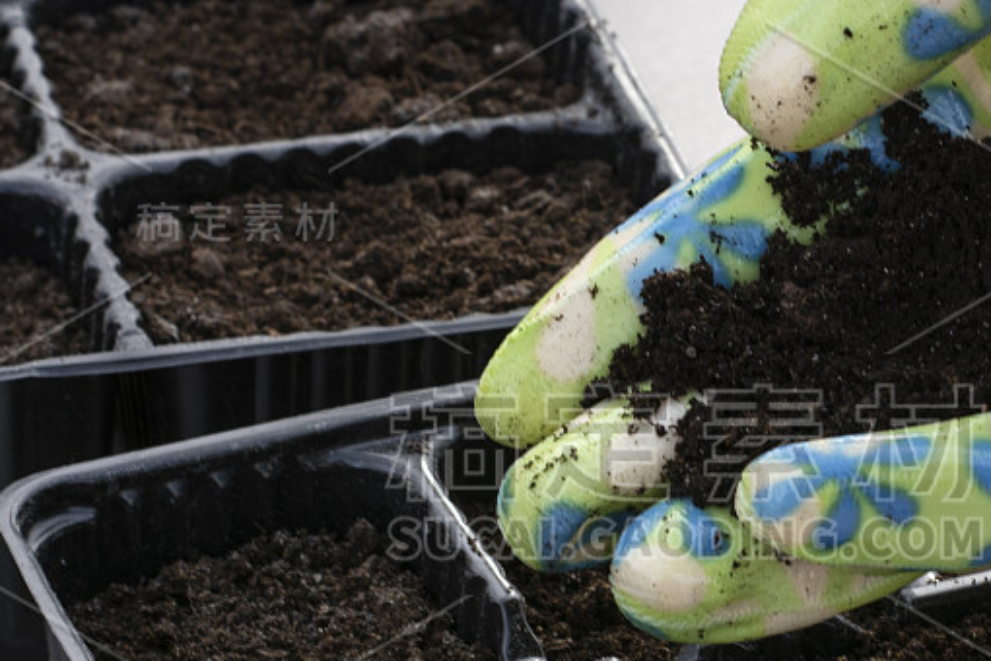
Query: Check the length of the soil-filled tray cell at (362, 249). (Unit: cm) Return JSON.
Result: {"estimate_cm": 7.0}
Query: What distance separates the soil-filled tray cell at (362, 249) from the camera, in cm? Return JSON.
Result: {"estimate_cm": 41.1}
